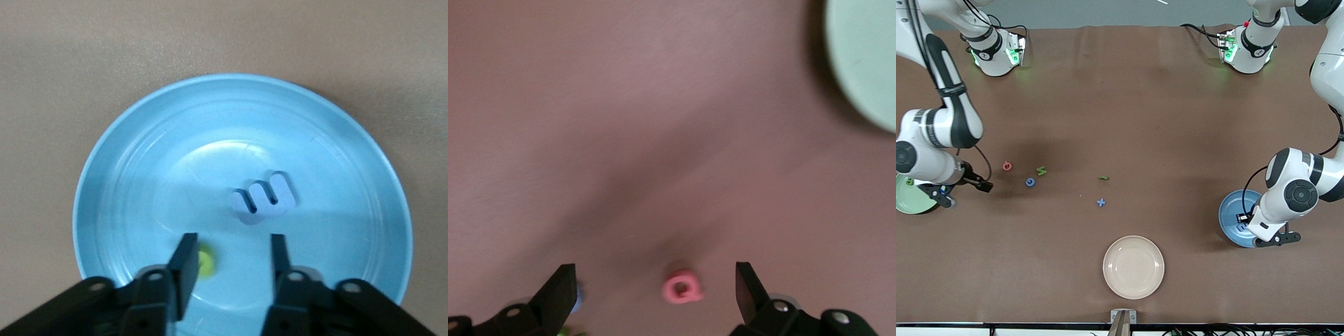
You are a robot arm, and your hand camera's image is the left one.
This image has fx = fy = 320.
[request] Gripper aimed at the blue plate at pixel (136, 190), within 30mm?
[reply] no
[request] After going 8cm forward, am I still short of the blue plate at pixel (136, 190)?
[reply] no
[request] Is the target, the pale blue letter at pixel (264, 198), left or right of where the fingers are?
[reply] My answer: right.
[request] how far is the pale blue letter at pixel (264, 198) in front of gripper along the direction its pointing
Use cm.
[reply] 3.0cm ahead.
